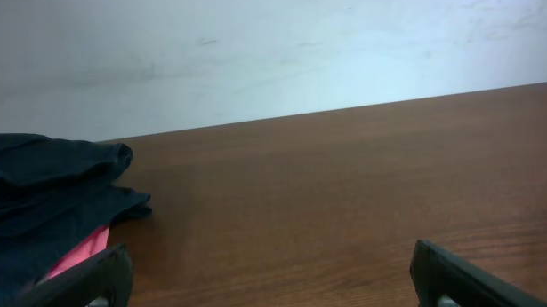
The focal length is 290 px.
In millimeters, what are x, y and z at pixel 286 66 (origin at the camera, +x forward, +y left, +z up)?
(581, -27, 174)

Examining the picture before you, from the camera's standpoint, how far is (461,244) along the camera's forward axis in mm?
298

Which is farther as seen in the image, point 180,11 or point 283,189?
point 180,11

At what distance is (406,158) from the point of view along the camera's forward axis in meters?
0.447

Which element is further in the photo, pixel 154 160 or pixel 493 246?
pixel 154 160

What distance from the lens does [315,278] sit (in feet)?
0.918

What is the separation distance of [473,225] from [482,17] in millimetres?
489

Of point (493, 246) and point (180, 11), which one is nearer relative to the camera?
point (493, 246)

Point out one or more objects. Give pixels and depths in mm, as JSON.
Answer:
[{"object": "clothes", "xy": [42, 208], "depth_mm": 242}]

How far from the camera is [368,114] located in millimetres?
600

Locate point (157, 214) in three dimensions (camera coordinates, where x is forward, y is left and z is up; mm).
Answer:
(385, 155, -81)

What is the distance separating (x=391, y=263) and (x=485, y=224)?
125 millimetres

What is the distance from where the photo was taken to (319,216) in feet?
1.160

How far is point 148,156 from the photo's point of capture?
1.730ft

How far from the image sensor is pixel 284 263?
0.977 ft

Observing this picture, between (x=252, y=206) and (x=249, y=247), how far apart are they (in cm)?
7.1

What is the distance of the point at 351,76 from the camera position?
0.607 m

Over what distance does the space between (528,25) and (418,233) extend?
593mm
